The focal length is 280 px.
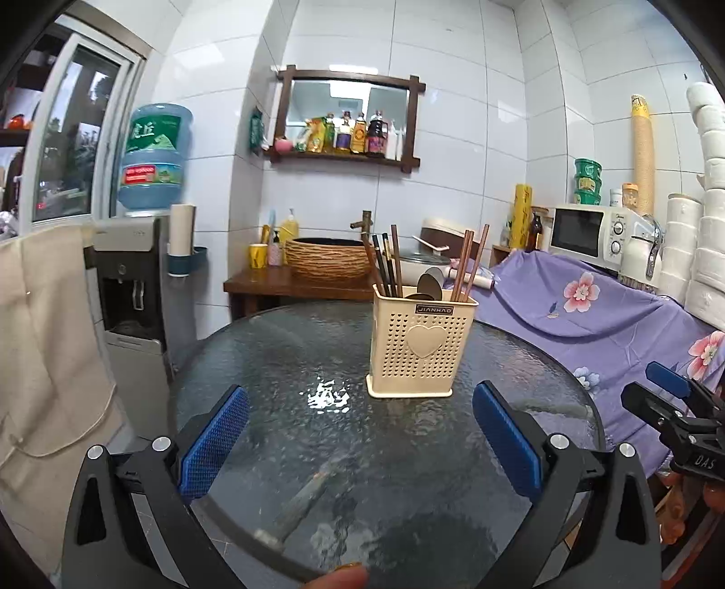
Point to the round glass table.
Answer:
(290,362)

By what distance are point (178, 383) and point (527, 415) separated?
44.7 centimetres

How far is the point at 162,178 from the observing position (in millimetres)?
682

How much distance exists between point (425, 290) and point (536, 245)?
3.492 ft

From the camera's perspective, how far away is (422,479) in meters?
0.252

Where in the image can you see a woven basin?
(327, 258)

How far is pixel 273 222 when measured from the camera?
1303 mm

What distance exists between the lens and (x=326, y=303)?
2.633 ft

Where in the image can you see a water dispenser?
[131,290]

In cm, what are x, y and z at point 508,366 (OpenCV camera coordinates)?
(30.3, 12.8, 51.1)

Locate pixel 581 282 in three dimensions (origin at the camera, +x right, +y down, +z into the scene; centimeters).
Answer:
(79.7, -8.1, 77.9)

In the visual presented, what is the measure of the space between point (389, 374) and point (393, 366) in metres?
0.014

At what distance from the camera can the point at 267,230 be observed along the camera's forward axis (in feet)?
4.172

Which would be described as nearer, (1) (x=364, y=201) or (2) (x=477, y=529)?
(2) (x=477, y=529)

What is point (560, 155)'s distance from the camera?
3.313 ft

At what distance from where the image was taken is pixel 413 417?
14.05 inches

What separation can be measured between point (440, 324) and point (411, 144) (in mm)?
1215

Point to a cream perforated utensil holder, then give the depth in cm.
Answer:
(418, 346), 37.3 cm

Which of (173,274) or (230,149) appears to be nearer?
(173,274)

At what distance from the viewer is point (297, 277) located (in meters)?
1.085

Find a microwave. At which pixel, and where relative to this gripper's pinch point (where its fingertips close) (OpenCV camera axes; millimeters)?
[589, 234], offset (919, -318, 689)

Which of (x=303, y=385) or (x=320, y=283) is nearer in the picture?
(x=303, y=385)
